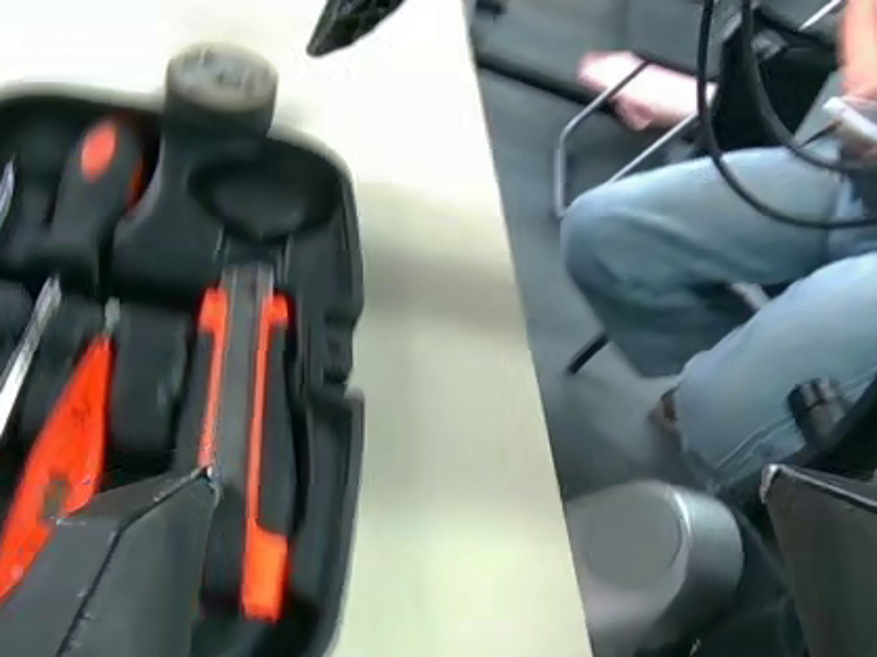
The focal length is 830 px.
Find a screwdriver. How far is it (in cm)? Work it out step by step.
Pixel: (63, 467)
Endpoints: (29, 451), (102, 477)
Size in pixels = sqrt((102 - 29)^2 + (477 - 451)^2) = 77 px
Physical size ≈ 1.9 cm
Distance = focal length * physical size / size in pixels = 830 * 1.9 / 77 = 20.5 cm
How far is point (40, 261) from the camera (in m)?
0.262
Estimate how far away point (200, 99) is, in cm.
34.0
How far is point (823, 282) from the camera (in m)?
0.907
